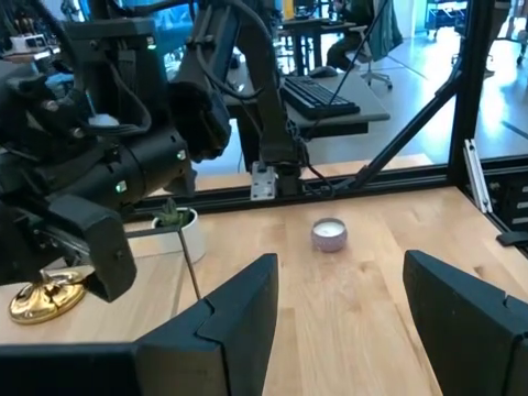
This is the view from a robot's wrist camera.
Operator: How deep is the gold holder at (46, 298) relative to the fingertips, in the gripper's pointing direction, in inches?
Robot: About 7.2 in
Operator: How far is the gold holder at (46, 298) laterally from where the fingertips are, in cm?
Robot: 25.4 cm left
